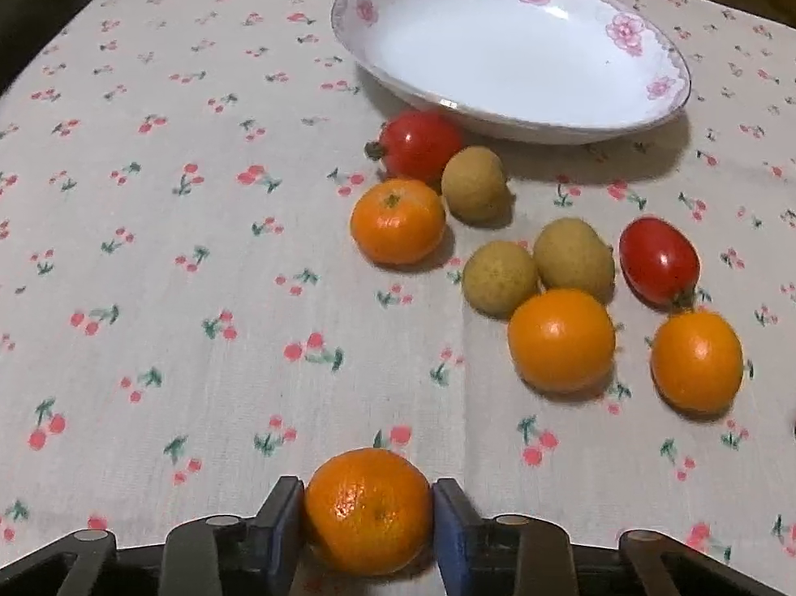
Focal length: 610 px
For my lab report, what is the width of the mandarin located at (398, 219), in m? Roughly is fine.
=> approx. 0.03 metres
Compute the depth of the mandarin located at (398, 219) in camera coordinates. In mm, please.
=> approx. 210 millimetres
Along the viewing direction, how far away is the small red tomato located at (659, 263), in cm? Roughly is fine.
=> approx. 21 centimetres
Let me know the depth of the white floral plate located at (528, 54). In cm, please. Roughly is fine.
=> approx. 30 centimetres
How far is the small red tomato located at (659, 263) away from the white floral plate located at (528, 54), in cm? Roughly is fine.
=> approx. 17 centimetres
